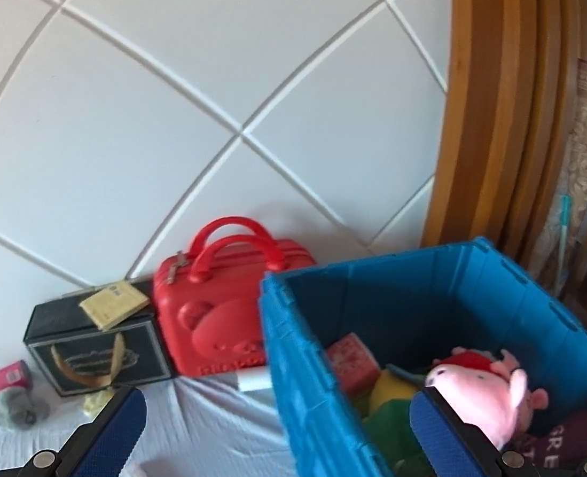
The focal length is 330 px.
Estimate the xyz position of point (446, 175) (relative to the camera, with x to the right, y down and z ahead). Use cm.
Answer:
(34.5, -15.4, 68.9)

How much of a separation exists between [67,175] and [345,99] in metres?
0.549

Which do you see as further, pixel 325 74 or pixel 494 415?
pixel 325 74

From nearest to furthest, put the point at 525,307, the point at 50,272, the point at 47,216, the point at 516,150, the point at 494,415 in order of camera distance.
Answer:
the point at 494,415 → the point at 525,307 → the point at 47,216 → the point at 50,272 → the point at 516,150

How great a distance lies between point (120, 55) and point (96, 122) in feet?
0.410

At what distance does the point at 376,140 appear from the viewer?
27.57 inches

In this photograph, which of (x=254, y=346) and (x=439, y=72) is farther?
(x=439, y=72)

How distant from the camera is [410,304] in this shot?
0.545 meters

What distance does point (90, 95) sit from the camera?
0.448m

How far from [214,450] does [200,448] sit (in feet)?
0.090

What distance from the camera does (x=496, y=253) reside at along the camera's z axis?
503 mm

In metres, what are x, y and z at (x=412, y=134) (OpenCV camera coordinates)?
(0.280, -0.255, 0.724)

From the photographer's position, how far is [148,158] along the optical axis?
1.781 ft

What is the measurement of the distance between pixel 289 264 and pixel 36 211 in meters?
0.497

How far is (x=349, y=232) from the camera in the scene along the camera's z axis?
2.593 ft

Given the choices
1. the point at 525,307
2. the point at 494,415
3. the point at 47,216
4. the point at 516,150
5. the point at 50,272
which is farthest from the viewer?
the point at 516,150

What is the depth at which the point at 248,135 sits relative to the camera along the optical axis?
0.596 metres

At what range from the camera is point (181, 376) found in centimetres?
62.4

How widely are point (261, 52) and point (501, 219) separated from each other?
68.6 cm

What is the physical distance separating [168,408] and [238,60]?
66.6 cm

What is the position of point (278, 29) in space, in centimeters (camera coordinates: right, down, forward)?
(-2.3, -38.7, 51.6)

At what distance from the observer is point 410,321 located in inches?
22.16
